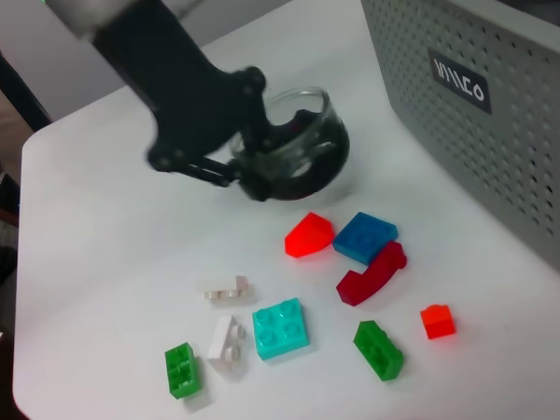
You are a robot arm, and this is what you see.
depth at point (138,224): 49.9 cm
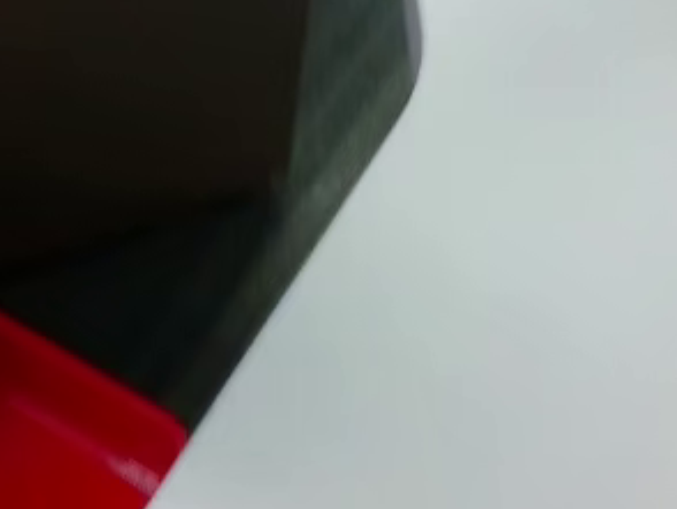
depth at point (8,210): 97.9 cm
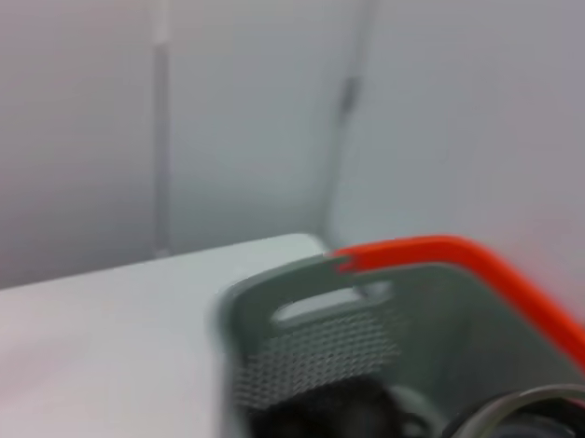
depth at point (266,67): 71.6 cm
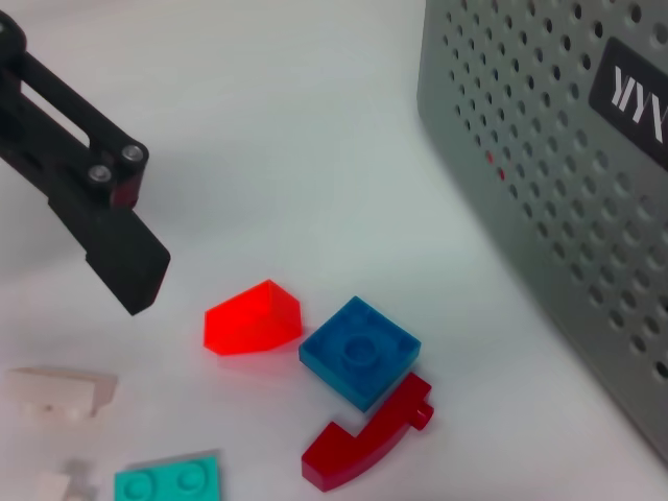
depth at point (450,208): 29.2 cm
